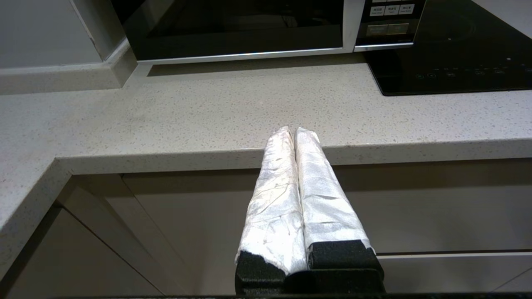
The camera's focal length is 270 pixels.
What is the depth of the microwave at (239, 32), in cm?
44.9
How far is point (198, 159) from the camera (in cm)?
37.9
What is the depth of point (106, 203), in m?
0.494
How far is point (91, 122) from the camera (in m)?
0.436
